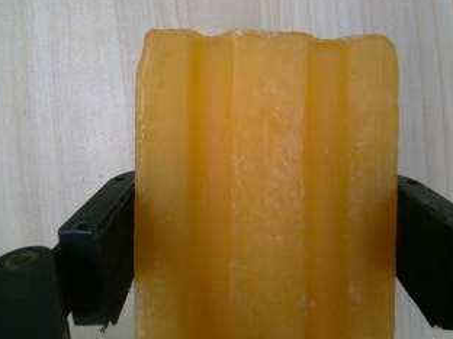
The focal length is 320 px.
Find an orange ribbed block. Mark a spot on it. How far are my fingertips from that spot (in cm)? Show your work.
Where the fingertips would meet: pixel (253, 189), depth ~ 11.2 cm
Orange ribbed block: pixel (266, 110), depth ~ 7.5 cm
Ahead = object depth - fingertip depth = 7.5 - 11.2 = -3.7 cm
Right of the fingertips ~ 0.0 cm
Down from the fingertips ~ -2.1 cm
Distance = sqrt(ahead**2 + right**2 + down**2) = sqrt((-3.7)**2 + 0.0**2 + (-2.1)**2) = 4.3 cm
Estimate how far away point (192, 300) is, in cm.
7.7
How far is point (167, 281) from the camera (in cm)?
7.7
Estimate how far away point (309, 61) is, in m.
0.076
